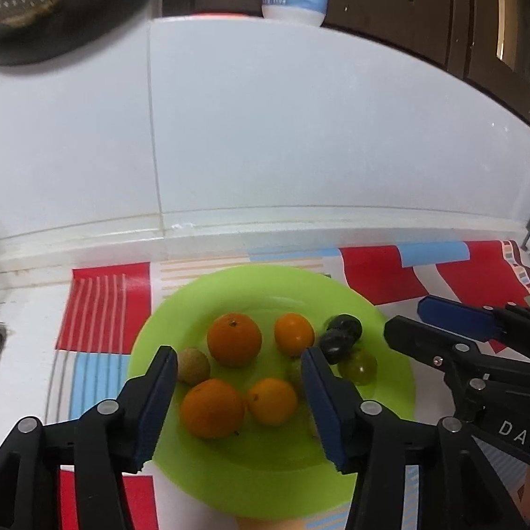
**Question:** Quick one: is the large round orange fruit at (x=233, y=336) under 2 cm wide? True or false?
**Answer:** false

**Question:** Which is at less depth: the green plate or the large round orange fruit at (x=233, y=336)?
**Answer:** the green plate

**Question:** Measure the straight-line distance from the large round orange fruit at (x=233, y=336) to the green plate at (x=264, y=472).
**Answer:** 9.5 cm

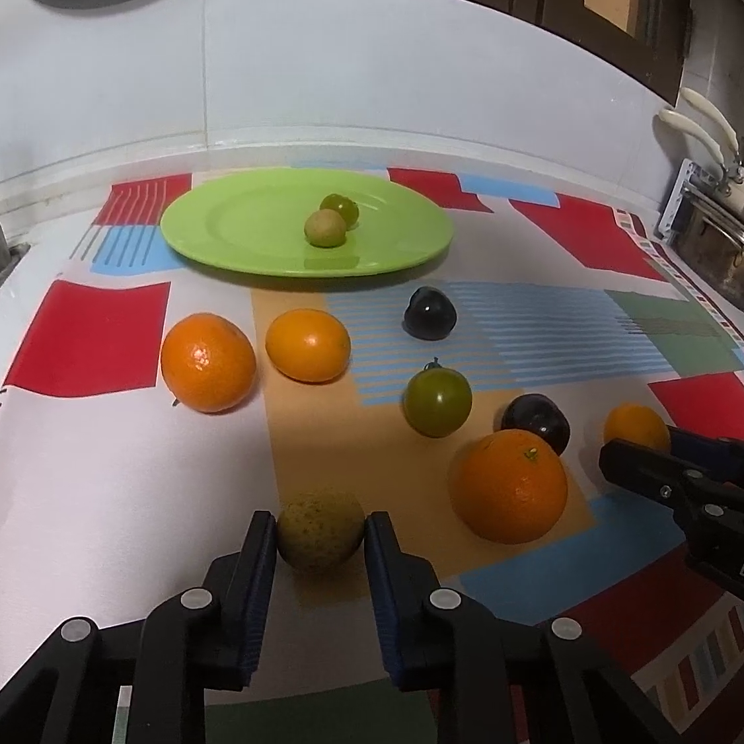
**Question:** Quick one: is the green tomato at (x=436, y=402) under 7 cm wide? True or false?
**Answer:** true

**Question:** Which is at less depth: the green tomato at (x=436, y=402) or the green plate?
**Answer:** the green tomato

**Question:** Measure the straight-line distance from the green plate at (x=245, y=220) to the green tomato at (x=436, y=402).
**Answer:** 22.1 cm

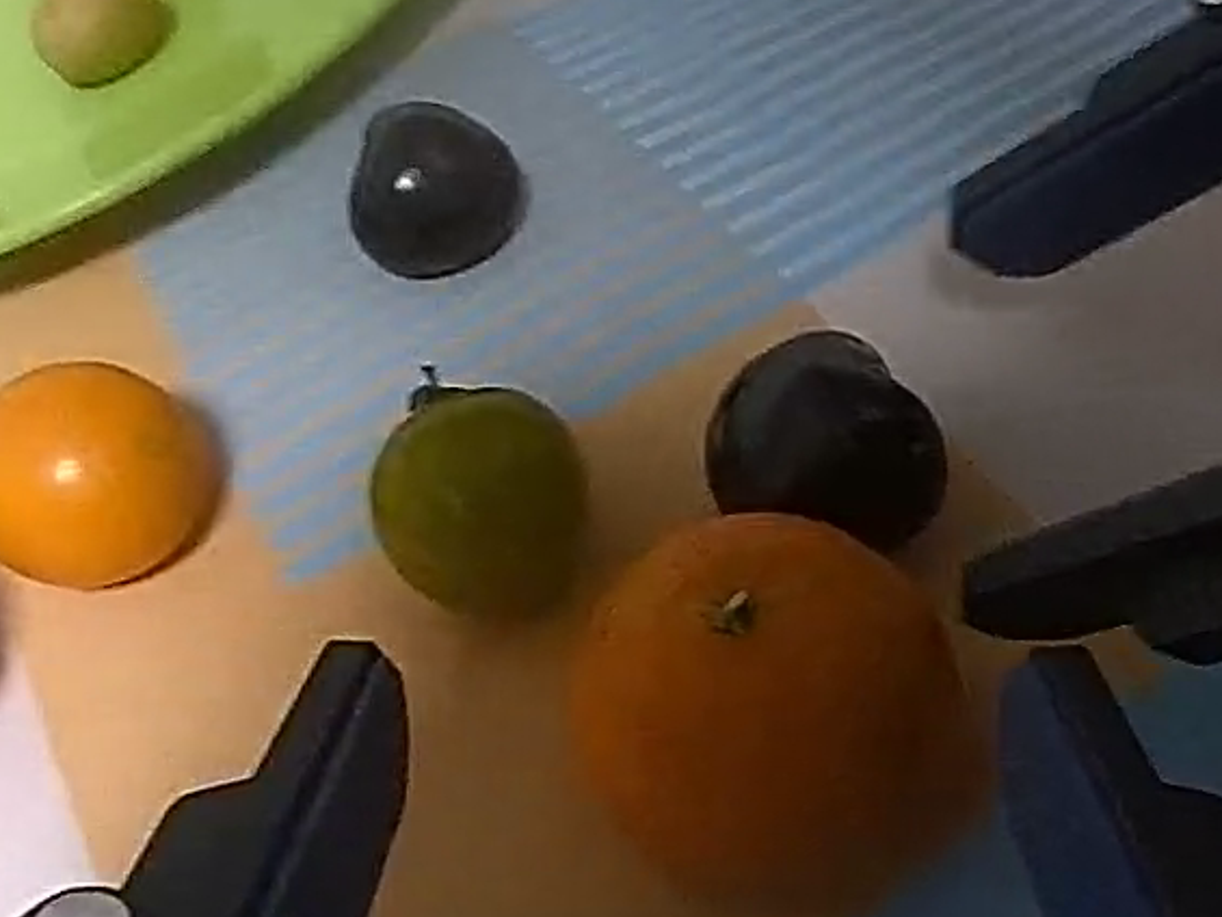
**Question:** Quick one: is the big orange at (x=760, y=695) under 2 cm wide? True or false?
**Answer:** false

